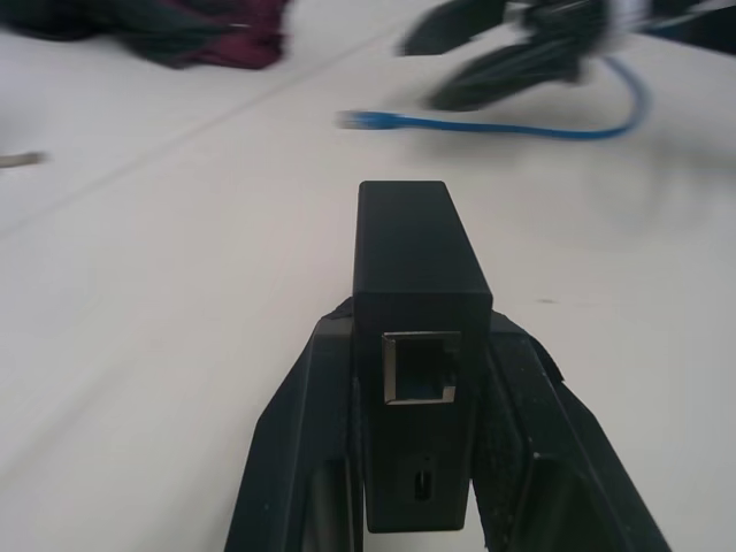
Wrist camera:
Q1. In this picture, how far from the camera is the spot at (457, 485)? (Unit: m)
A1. 0.079m

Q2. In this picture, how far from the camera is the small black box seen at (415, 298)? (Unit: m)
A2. 0.065m

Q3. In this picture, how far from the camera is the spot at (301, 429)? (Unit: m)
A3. 0.060m

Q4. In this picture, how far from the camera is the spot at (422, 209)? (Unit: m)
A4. 0.093m

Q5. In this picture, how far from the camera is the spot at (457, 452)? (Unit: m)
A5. 0.075m

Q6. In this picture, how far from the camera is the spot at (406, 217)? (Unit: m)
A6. 0.089m

